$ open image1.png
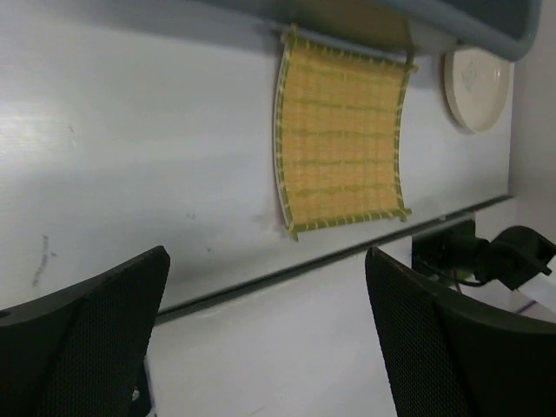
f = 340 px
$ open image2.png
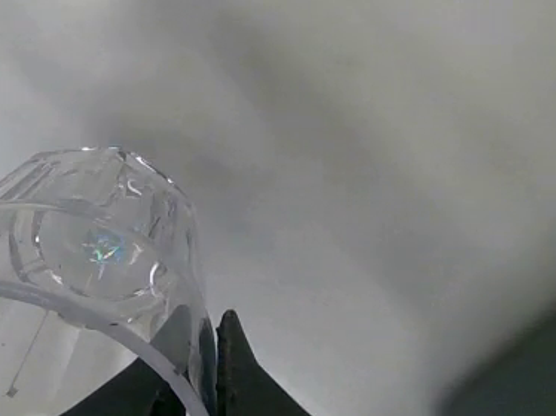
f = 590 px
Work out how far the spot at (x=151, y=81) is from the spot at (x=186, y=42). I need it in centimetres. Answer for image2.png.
2.1
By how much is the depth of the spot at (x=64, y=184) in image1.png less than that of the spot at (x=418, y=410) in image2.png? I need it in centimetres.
5.9
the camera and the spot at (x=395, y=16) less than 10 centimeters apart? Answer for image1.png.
no
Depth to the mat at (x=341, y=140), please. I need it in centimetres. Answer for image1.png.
42.4
